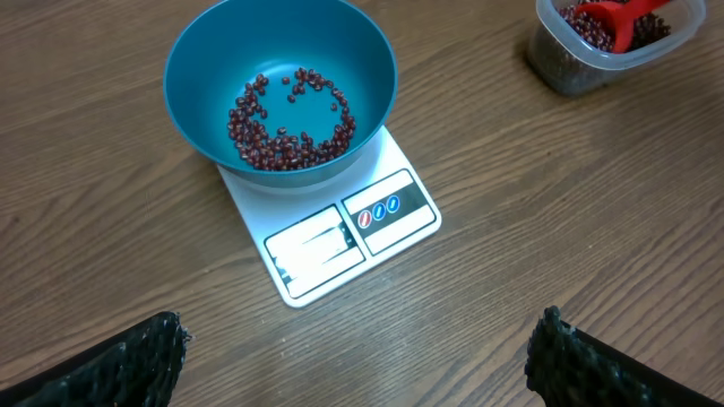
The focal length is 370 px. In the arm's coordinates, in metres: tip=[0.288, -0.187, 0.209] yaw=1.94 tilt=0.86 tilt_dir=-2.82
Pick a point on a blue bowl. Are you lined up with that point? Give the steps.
Blue bowl: pixel (252, 37)
Going straight down, the gripper lands at: (343, 352)
Offset right in the picture ≈ -0.089 m
Offset up in the picture ≈ 0.250 m
Picture right, in the arm's axes = (cos(yaw), sin(yaw)) = (cos(1.94), sin(1.94)) = (-0.361, 0.933)
Picture up, in the arm's axes = (-sin(yaw), cos(yaw)) = (-0.933, -0.361)
Move = offset right * picture right + offset up * picture up = -0.089 * (-0.361, 0.933) + 0.250 * (-0.933, -0.361) = (-0.201, -0.173) m
Target = tip + move = (0.288, -0.187) + (-0.201, -0.173) = (0.087, -0.360) m
Distance to move = sqrt((-0.201)^2 + (-0.173)^2) = 0.265 m
Lined up (within 0.02 m)? 0.265 >= 0.02, so no
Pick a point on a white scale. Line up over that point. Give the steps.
White scale: pixel (330, 226)
Going straight down, the gripper lands at: (343, 352)
Offset right in the picture ≈ -0.014 m
Offset up in the picture ≈ 0.099 m
Picture right, in the arm's axes = (cos(yaw), sin(yaw)) = (cos(1.94), sin(1.94)) = (-0.361, 0.933)
Picture up, in the arm's axes = (-sin(yaw), cos(yaw)) = (-0.933, -0.361)
Move = offset right * picture right + offset up * picture up = -0.014 * (-0.361, 0.933) + 0.099 * (-0.933, -0.361) = (-0.087, -0.049) m
Target = tip + move = (0.288, -0.187) + (-0.087, -0.049) = (0.201, -0.236) m
Distance to move = sqrt((-0.087)^2 + (-0.049)^2) = 0.100 m
Lined up before moving (within 0.02 m)? 0.100 >= 0.02, so no
